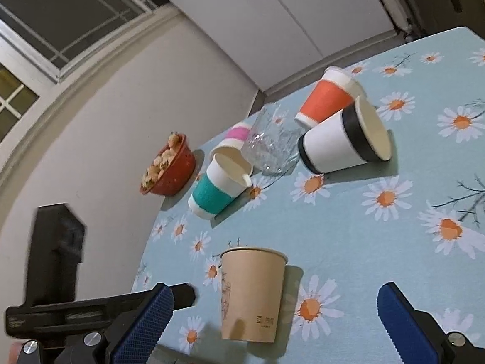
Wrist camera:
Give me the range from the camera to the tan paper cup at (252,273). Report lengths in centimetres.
23 cm
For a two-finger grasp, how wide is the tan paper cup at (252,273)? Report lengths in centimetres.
6 cm
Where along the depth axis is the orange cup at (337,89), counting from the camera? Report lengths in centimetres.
29 cm
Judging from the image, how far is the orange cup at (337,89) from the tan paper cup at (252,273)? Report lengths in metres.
0.25 m
